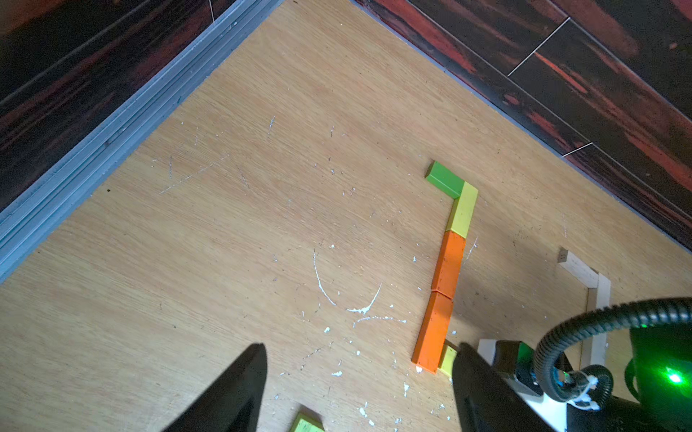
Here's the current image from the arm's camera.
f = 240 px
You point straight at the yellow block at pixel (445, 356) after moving 0.12 m right and 0.21 m down.
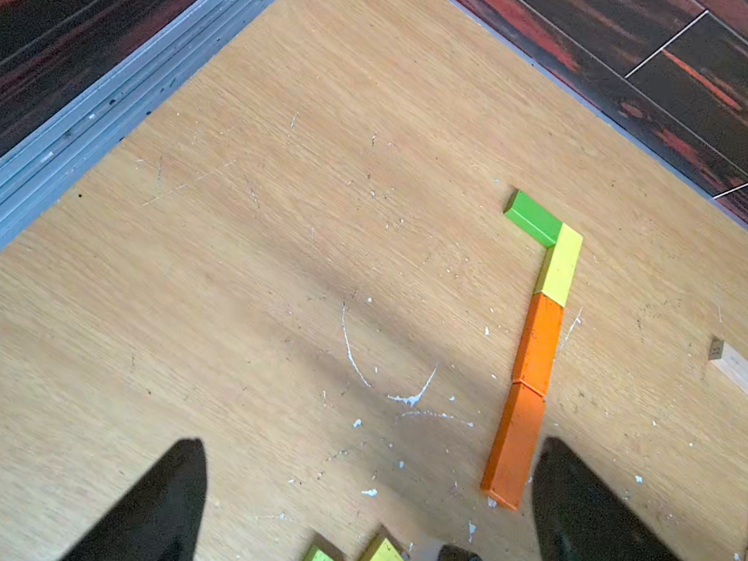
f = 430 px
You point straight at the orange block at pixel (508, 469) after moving 0.12 m right and 0.24 m down.
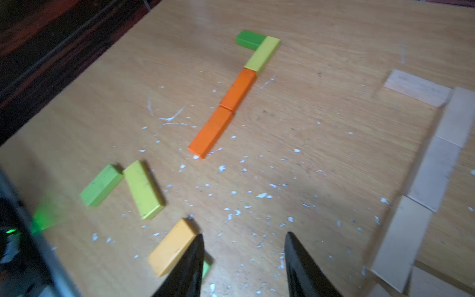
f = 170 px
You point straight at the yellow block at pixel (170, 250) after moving 0.09 m left and 0.12 m down.
